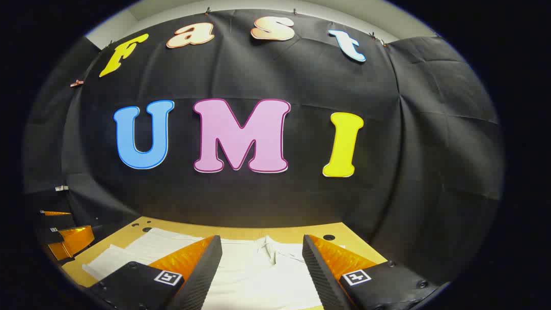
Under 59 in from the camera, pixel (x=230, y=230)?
yes

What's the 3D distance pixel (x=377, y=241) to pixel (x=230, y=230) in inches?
It comes to 36.3 in.

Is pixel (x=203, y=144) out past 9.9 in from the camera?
yes

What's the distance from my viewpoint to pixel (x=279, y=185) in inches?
Roughly 25.5 in from the viewpoint.

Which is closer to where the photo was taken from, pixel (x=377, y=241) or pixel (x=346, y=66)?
Pretty sure it's pixel (x=346, y=66).

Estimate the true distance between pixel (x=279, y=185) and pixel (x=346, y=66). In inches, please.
Estimated: 27.8 in.

